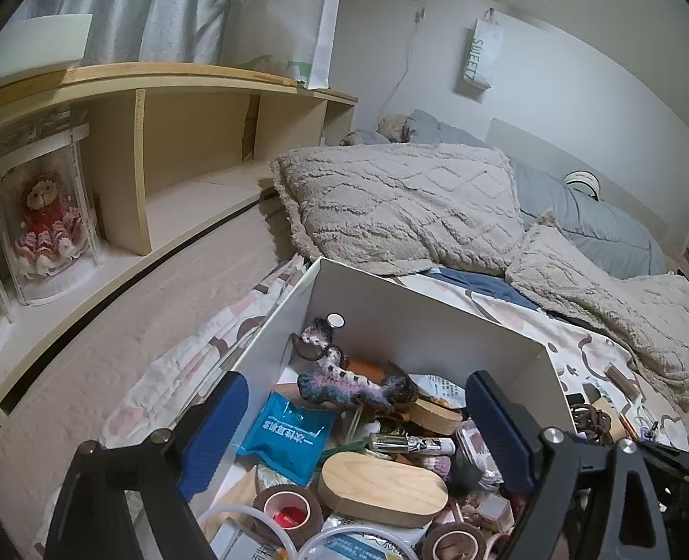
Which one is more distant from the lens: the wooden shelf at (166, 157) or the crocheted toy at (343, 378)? the wooden shelf
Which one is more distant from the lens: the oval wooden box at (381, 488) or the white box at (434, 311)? the white box
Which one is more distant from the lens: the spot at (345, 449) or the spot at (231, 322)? the spot at (231, 322)
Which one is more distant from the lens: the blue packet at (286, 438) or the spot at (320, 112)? the spot at (320, 112)
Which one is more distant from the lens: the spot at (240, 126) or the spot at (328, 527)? the spot at (240, 126)
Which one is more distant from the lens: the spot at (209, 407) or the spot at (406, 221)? the spot at (406, 221)
